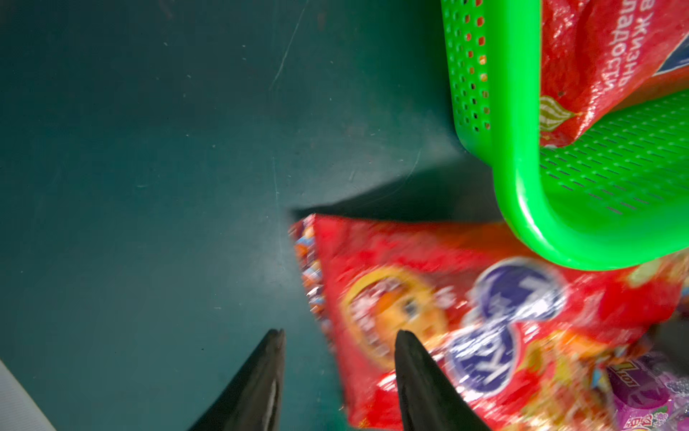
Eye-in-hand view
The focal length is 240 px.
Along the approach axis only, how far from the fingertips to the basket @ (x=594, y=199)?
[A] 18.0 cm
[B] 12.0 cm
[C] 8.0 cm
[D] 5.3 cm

D

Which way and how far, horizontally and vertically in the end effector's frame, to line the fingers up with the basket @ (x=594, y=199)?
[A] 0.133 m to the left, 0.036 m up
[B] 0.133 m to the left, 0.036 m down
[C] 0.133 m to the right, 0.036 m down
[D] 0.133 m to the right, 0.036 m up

D

